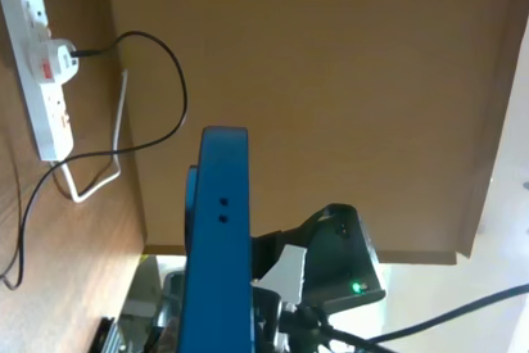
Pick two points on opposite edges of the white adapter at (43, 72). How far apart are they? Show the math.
True size ≈ 7.1 cm
Edges: (19, 78), (78, 64)
Size in pixels = √((78 - 19)² + (78 - 64)²) = 61 px
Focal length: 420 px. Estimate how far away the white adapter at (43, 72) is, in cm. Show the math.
Depth = focal length × true size / size in pixels = 420 × 7.1 / 61 = 48.9 cm
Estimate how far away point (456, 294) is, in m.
2.666
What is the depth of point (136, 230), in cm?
98.9
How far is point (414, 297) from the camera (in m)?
2.709
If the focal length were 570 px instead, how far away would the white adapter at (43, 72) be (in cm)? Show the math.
Depth = focal length × true size / size in pixels = 570 × 7.1 / 61 = 66.3 cm
